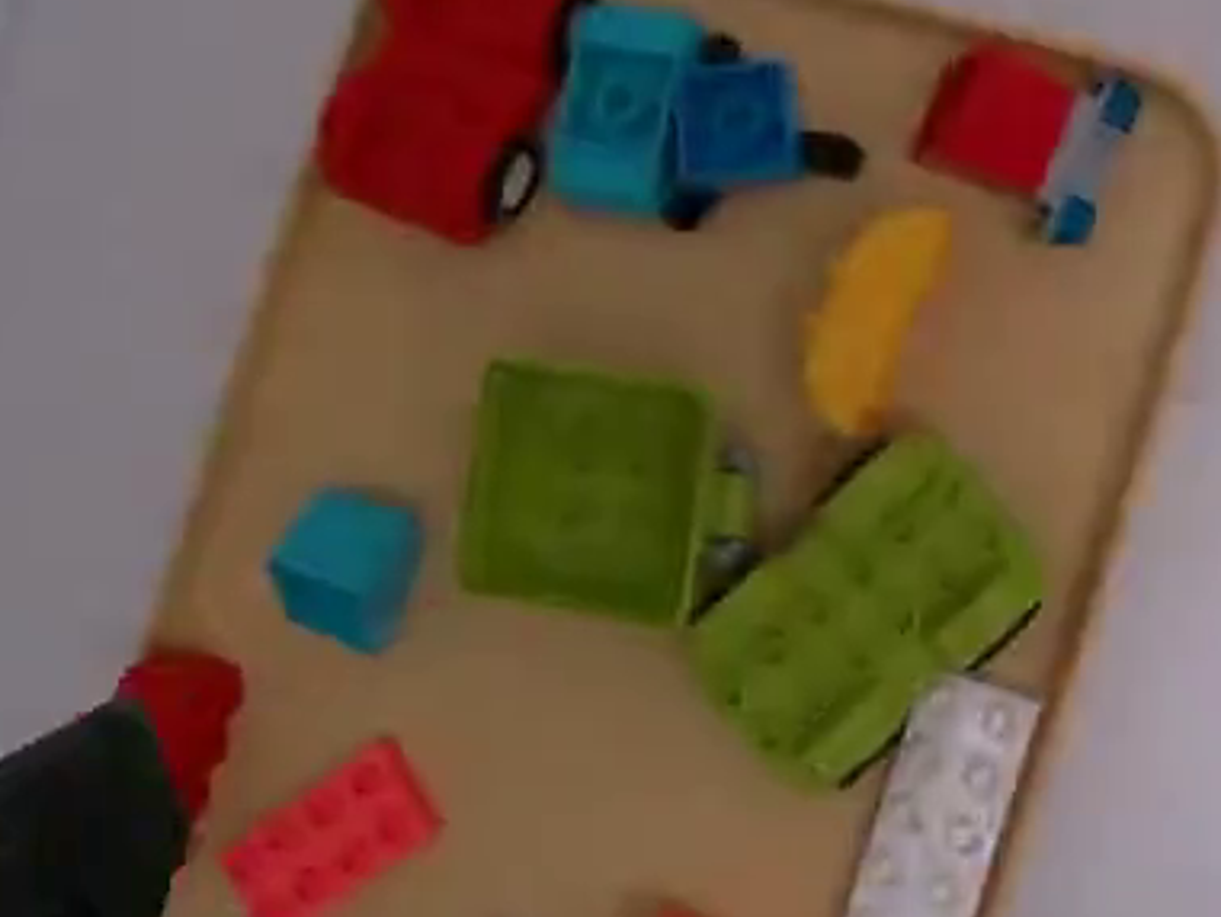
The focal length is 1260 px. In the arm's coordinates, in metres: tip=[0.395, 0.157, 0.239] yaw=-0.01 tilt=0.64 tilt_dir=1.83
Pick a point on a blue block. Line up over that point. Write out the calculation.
Blue block: pixel (344, 565)
Spot straight below the gripper: (959, 587)
Offset right in the picture ≈ -0.173 m
Offset up in the picture ≈ 0.006 m
Picture right, in the arm's axes = (cos(yaw), sin(yaw)) = (cos(-0.01), sin(-0.01)) = (1.000, -0.010)
Picture up, in the arm's axes = (-sin(yaw), cos(yaw)) = (0.010, 1.000)
Move = offset right × picture right + offset up × picture up = -0.173 × (1.000, -0.010) + 0.006 × (0.010, 1.000) = (-0.173, 0.008) m
Target = tip + move = (0.395, 0.157) + (-0.173, 0.008) = (0.222, 0.165) m
Distance to move = √((-0.173)² + 0.008²) = 0.173 m
Lined up to begin with (within 0.02 m)? 0.173 ≥ 0.02, so no
